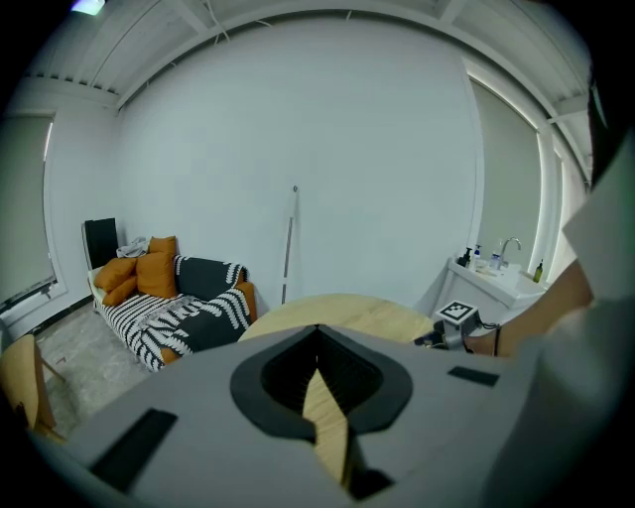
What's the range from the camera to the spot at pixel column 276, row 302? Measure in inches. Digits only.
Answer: 39.4
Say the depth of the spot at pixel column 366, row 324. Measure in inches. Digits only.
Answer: 16.1
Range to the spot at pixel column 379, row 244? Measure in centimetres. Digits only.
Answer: 82.3
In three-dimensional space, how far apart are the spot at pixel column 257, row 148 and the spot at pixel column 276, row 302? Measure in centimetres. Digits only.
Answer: 99.6
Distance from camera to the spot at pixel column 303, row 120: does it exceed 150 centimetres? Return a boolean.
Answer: false
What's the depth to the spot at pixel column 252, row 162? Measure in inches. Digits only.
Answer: 30.0
